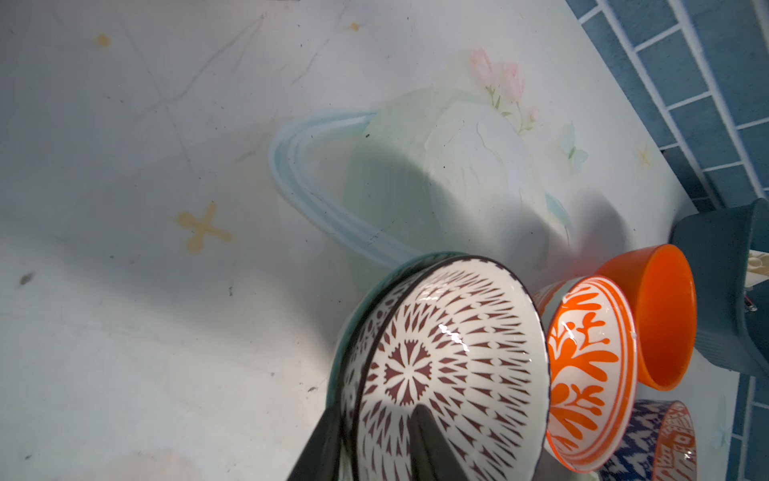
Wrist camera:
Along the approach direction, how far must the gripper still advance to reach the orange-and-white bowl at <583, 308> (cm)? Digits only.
9.7
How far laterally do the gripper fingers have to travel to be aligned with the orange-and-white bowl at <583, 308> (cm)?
right by 15.2
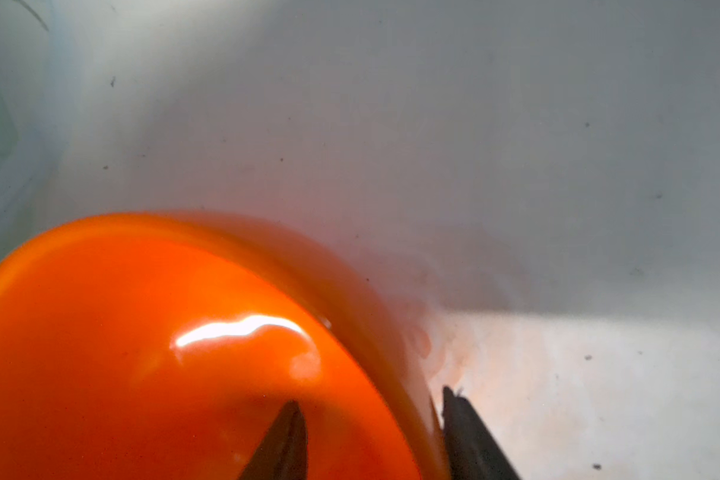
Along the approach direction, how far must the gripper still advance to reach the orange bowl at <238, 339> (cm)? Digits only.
2.1
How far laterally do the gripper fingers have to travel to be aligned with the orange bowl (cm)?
left by 3.7
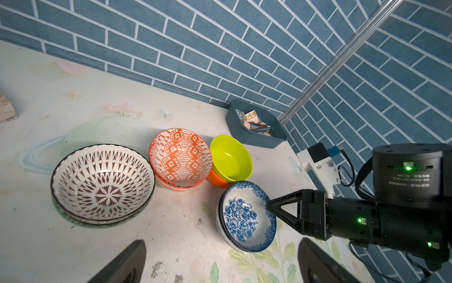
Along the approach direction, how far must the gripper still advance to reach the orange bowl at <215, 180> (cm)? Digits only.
21.8
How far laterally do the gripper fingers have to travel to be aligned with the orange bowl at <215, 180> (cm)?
left by 1.1
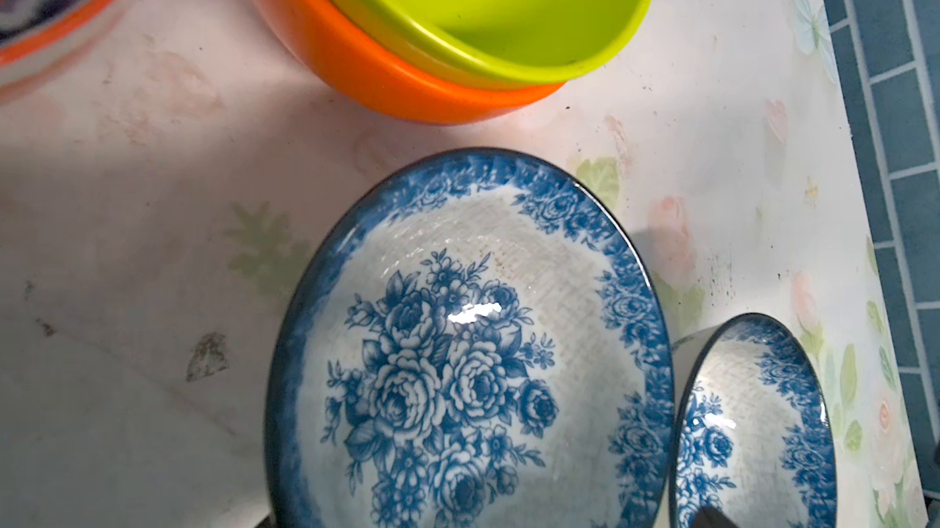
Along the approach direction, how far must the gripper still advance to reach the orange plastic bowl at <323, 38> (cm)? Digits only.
4.6
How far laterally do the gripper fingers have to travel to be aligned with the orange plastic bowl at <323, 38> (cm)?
left by 3.7
